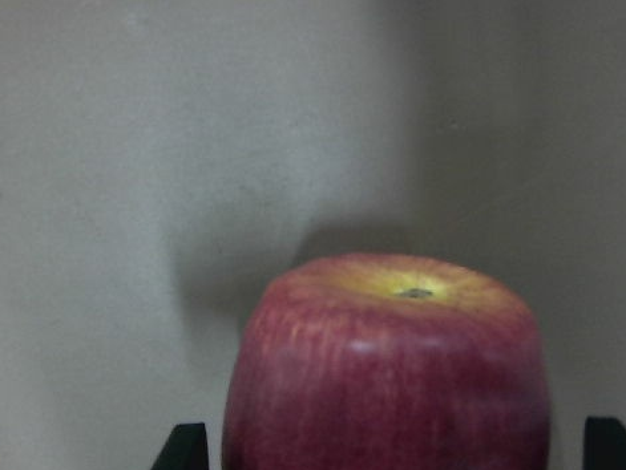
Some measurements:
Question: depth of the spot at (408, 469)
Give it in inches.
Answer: 4.8 inches.

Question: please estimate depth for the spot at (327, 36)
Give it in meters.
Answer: 0.165 meters.

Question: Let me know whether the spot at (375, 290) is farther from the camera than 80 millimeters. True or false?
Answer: True.

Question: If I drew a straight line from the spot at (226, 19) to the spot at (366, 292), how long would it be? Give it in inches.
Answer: 3.3 inches.

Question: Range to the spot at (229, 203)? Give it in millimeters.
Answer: 176 millimeters.

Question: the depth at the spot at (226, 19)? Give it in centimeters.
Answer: 16.6 centimeters.

